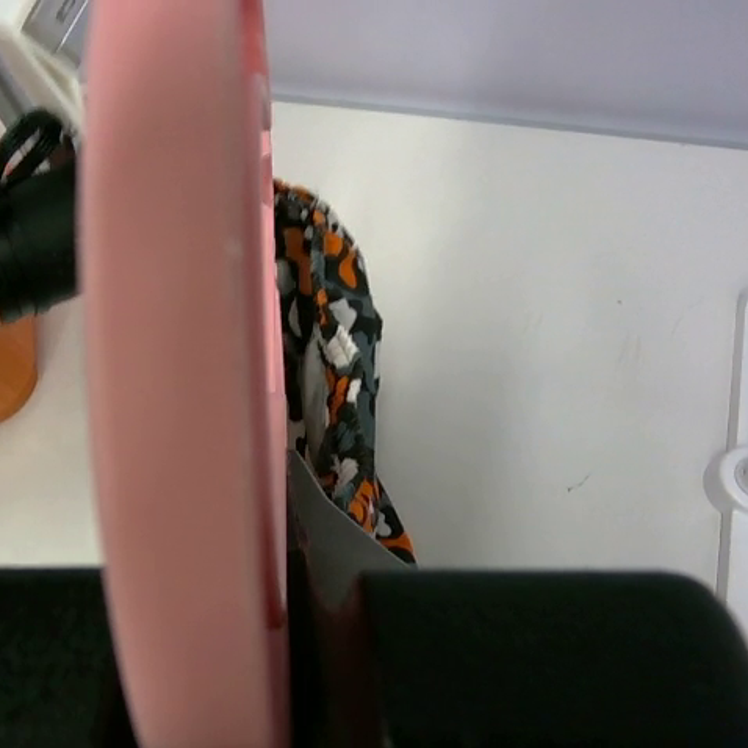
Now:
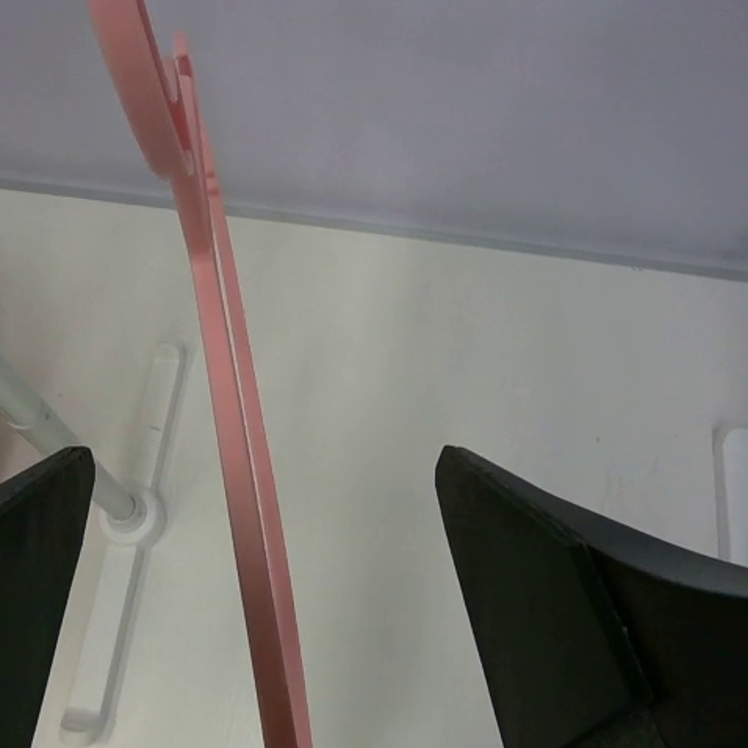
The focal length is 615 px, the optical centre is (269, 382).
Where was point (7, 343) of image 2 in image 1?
hidden
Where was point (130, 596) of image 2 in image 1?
hidden
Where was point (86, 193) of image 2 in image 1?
hidden
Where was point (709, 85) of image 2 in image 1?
out of view
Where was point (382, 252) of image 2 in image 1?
[420, 132]
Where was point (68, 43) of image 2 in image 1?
out of view
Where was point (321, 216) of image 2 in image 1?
[363, 101]
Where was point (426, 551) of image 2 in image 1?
[440, 396]
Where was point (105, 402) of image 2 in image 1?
hidden
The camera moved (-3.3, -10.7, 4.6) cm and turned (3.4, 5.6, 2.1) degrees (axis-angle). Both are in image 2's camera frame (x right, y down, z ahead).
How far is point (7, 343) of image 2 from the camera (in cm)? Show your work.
Match in image 1: hidden, so can't triangulate
Estimated depth ≈ 69.3 cm
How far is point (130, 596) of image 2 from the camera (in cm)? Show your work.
Match in image 1: hidden, so can't triangulate
Estimated depth ≈ 53.9 cm
